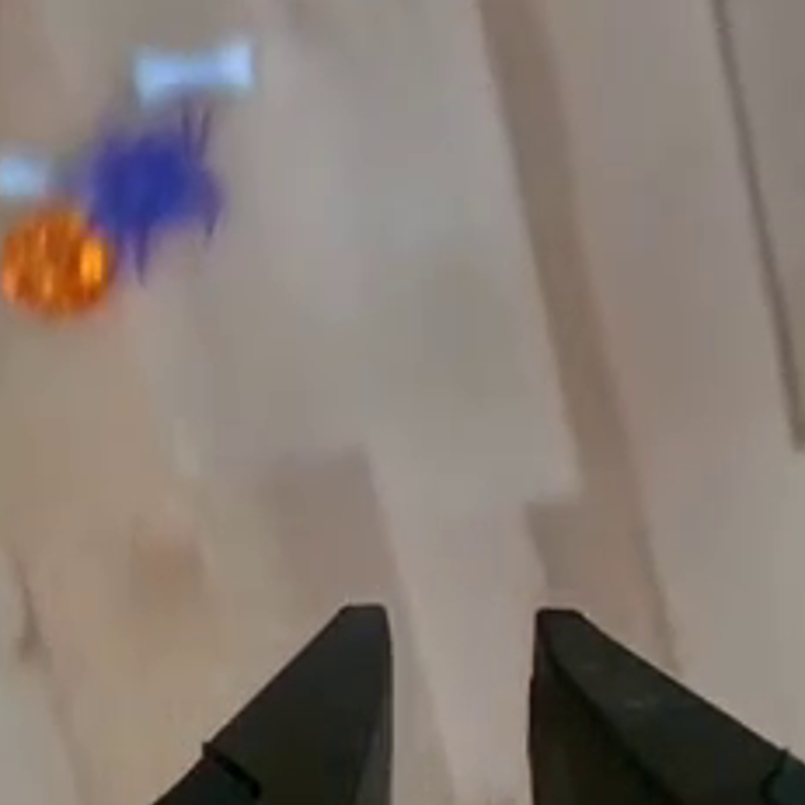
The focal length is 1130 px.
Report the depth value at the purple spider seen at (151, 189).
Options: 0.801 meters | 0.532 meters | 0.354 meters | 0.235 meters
0.235 meters
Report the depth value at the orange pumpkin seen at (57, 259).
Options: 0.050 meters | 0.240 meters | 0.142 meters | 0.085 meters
0.240 meters
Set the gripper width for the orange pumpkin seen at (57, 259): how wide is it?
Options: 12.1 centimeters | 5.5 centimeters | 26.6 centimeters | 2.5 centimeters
2.5 centimeters
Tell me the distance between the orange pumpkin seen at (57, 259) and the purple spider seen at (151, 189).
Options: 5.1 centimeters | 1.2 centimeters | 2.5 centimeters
2.5 centimeters
